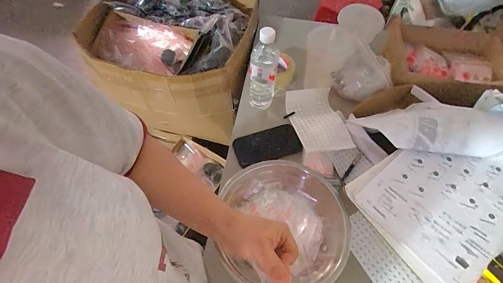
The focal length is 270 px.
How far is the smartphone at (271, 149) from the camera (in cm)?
67.8
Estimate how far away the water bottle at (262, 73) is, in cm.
66.0
